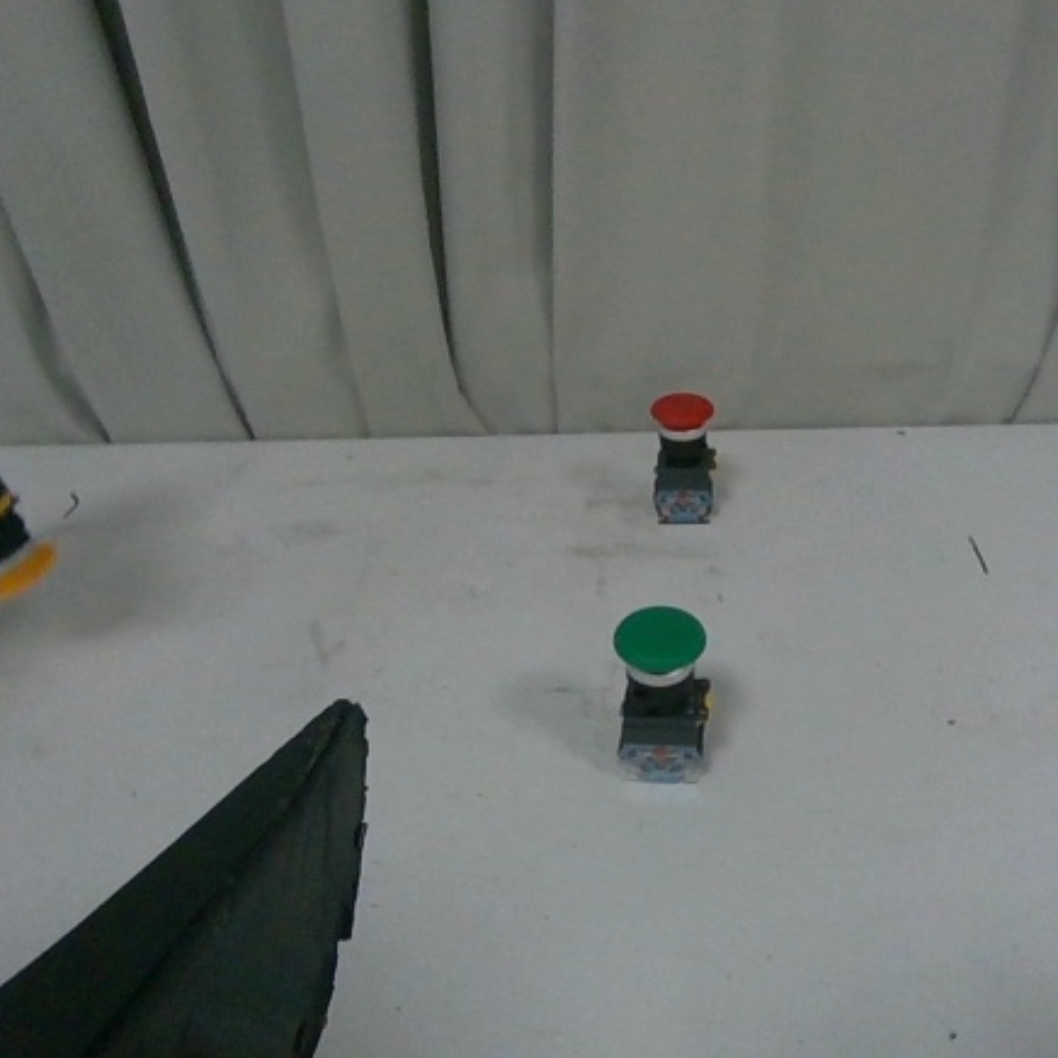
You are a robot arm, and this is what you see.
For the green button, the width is 3.7 centimeters.
